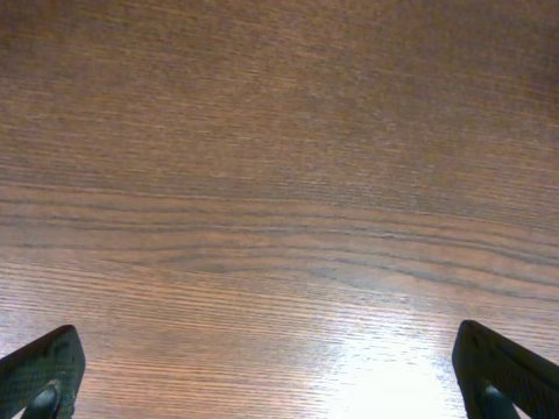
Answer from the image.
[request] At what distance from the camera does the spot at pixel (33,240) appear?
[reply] 17.4 cm
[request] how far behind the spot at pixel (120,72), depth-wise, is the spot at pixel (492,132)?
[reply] 2.7 cm
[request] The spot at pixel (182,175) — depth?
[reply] 17.6 cm
